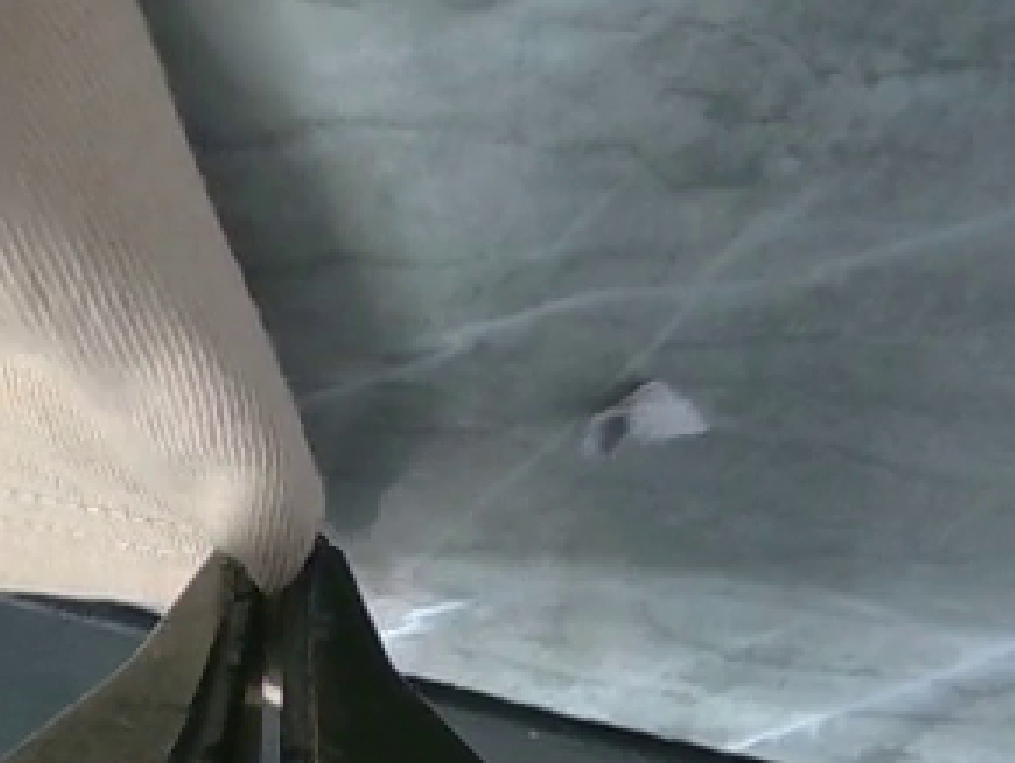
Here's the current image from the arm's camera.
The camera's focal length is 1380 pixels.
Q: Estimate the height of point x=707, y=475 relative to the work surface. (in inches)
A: 0
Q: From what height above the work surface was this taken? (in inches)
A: 3
